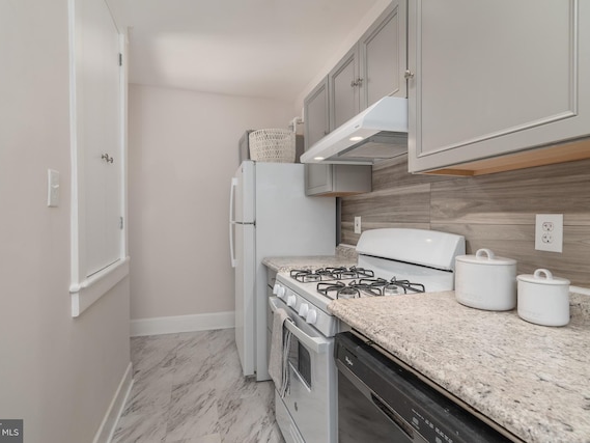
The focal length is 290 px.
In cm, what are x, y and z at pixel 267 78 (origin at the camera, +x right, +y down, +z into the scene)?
(-28, -141, 291)

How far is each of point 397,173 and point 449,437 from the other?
1446mm

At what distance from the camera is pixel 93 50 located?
1429 mm

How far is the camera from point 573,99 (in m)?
0.65

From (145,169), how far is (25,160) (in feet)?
7.59

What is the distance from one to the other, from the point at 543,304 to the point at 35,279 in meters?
1.50

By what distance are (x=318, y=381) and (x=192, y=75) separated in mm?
2833

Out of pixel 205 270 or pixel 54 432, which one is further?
pixel 205 270

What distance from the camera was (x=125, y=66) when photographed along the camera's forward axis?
208cm

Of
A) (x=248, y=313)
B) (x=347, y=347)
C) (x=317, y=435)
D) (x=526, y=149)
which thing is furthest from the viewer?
(x=248, y=313)

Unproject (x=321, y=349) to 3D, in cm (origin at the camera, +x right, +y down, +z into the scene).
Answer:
(9, 46, 106)

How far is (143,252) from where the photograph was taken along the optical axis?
2987mm

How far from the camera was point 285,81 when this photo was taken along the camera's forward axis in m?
2.99

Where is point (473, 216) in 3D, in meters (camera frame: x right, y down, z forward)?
(0.75, -0.02, 1.28)

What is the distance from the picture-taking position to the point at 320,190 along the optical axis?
2088 mm

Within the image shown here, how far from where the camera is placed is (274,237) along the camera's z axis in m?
2.29

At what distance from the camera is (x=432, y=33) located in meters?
1.04

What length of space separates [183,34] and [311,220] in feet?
5.64

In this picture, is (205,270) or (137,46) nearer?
(137,46)

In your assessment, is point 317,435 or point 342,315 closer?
point 342,315

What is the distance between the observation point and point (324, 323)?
43.4 inches

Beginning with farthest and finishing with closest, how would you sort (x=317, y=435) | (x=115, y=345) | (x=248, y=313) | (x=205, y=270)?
(x=205, y=270), (x=248, y=313), (x=115, y=345), (x=317, y=435)

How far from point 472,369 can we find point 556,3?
0.82 m
